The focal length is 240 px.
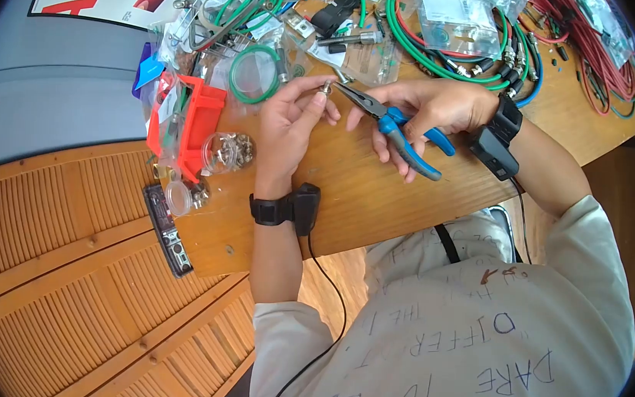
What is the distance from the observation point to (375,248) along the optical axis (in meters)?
0.489

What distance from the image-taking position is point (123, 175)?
2.345 feet

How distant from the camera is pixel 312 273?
125.0 cm

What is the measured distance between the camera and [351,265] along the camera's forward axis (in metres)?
1.217

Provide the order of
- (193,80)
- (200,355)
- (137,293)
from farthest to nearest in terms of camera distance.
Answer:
(200,355) → (137,293) → (193,80)

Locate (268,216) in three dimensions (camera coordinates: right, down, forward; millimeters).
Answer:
(-63, 24, 301)

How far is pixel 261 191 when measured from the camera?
0.290 m

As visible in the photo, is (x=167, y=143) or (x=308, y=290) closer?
(x=167, y=143)

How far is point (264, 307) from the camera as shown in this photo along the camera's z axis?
1.111 ft

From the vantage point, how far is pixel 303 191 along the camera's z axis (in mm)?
299

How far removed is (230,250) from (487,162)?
0.445 meters

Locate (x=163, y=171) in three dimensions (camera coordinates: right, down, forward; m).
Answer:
(-0.356, -0.063, 0.461)

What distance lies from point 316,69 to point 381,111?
134 mm

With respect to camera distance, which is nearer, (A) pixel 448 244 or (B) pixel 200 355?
(A) pixel 448 244

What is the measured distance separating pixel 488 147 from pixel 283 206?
10.22 inches

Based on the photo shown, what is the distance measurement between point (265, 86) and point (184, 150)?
0.163m

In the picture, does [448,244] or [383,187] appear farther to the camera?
[448,244]

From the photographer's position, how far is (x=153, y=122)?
34.3 cm

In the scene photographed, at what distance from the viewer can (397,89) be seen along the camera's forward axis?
0.229 m

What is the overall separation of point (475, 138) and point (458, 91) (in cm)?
5.0

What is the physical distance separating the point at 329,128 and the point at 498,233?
41.3 cm

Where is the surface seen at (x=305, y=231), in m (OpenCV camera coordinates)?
(-0.017, 0.047, 0.335)

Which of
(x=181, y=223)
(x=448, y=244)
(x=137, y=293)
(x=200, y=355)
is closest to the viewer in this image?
(x=448, y=244)
